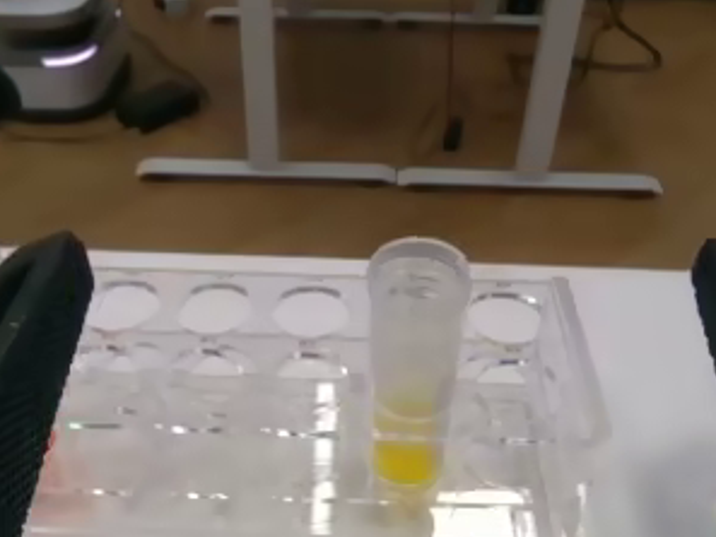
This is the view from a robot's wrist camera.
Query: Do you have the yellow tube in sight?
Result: yep
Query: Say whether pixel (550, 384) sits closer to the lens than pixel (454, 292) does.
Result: nope
